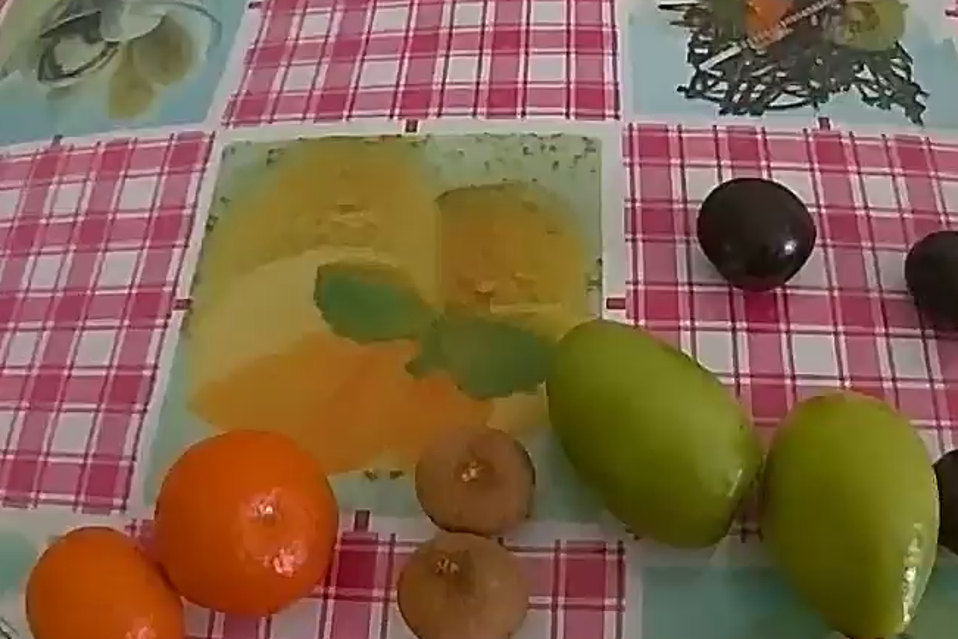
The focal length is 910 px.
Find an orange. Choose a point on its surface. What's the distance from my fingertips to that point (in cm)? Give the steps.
Where the fingertips would meet: pixel (481, 637), depth ≈ 13.1 cm
Orange: pixel (242, 505), depth ≈ 17.6 cm
Forward = object depth - fingertip depth = 17.6 - 13.1 = 4.5 cm
Right of the fingertips ≈ -4.8 cm
Down from the fingertips ≈ -1.4 cm
Distance = √(forward² + right² + down²) = √(4.5² + (-4.8)² + (-1.4)²) = 6.7 cm
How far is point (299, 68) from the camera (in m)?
0.27
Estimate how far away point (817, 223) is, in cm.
23.0
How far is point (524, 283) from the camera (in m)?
0.23
